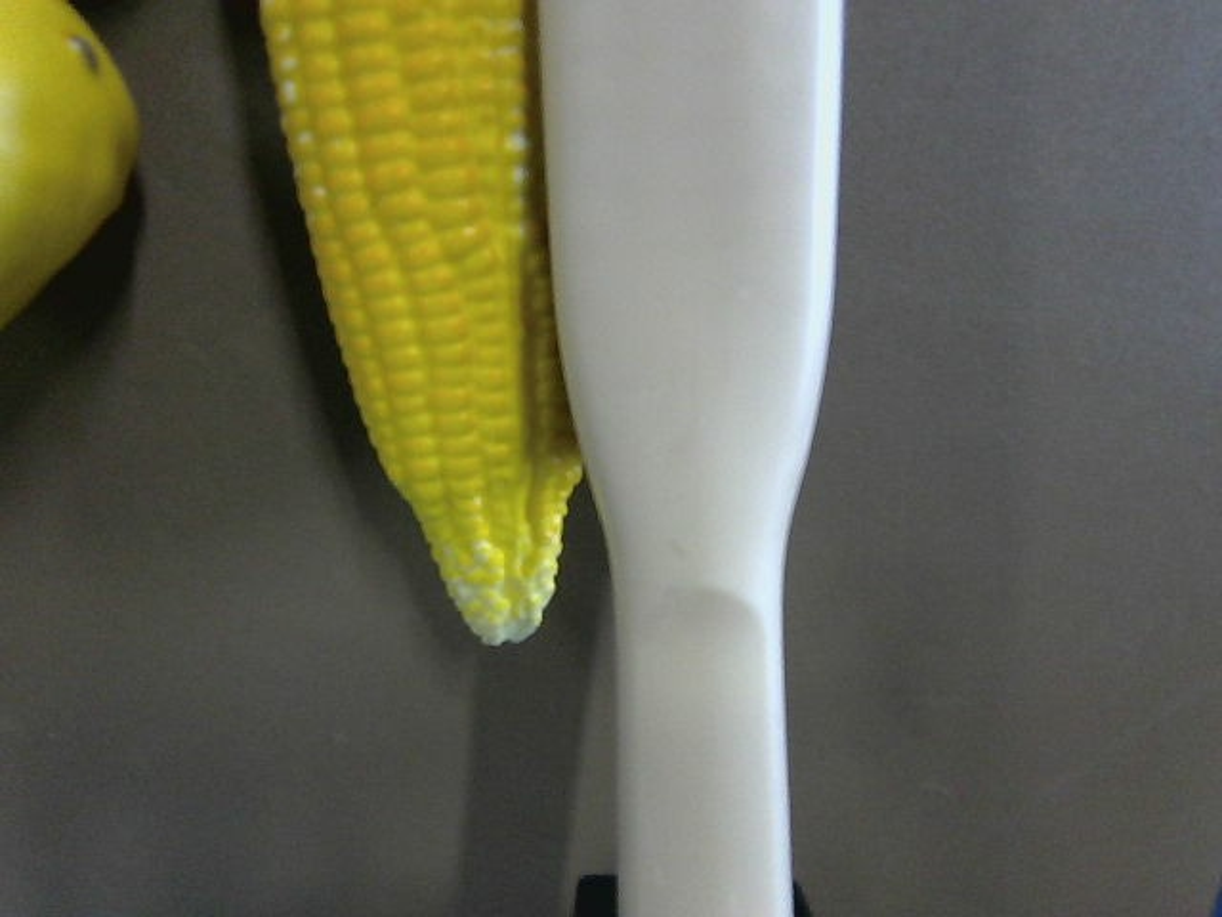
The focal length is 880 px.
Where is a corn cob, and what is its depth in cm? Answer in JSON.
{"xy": [409, 100], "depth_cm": 12.2}
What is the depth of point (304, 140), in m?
0.128
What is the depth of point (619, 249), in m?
0.118
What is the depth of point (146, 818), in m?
0.194
